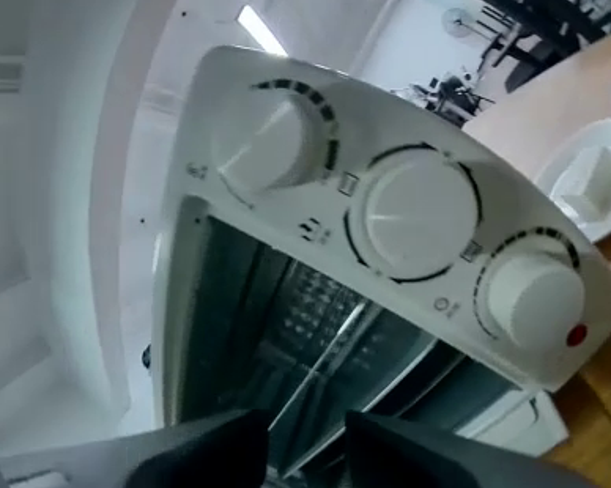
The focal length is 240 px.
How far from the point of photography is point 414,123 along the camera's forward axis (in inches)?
3.43

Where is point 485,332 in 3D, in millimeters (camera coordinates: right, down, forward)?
(86, 38, 92)

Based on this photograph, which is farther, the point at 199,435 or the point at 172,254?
the point at 172,254

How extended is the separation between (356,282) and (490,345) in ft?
0.25

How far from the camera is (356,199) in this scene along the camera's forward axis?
96 mm

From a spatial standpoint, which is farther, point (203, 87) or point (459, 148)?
point (203, 87)

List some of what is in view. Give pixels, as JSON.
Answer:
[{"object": "rack", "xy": [320, 310]}]

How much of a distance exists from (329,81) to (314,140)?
27 millimetres

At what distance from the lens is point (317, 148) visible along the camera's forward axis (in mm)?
97

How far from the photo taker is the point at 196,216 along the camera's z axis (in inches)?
5.21

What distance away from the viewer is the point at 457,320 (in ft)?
0.32

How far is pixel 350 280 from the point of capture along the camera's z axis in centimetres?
12.0

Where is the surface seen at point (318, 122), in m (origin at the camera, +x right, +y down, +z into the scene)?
(0.005, -0.049, 0.094)

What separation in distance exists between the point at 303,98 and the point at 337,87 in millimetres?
15

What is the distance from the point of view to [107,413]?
5.517 ft

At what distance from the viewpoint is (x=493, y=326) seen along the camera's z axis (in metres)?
0.09

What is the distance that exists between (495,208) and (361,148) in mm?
59
